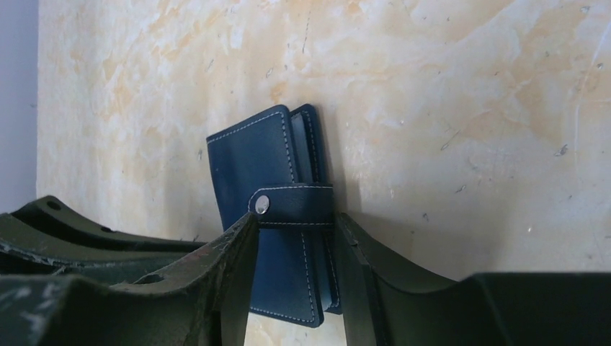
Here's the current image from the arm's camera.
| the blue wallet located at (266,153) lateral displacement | Left 1.6 cm |
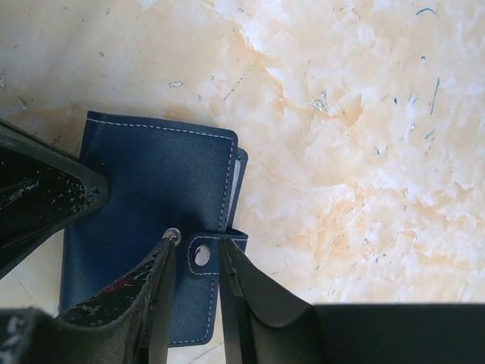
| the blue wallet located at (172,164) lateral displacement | Left 1.1 cm |
